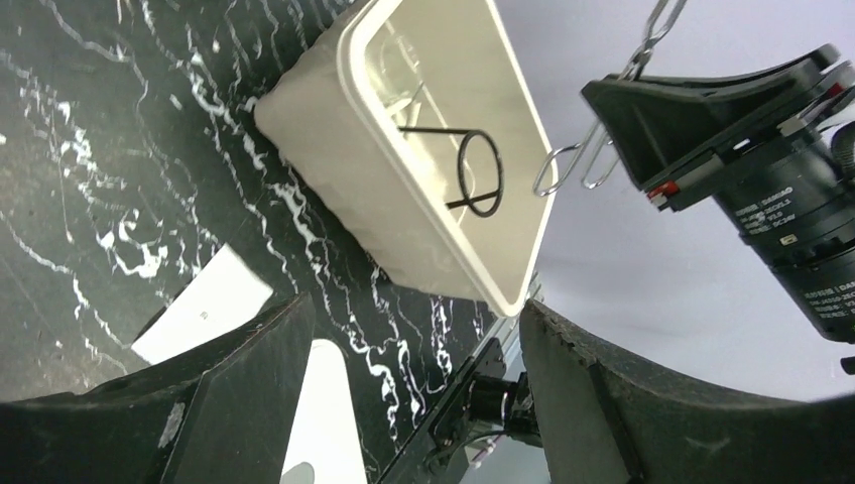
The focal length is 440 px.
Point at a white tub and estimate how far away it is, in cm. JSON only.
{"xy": [450, 252], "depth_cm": 35.5}
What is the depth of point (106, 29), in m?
0.276
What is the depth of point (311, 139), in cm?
33.0
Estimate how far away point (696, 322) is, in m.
0.699
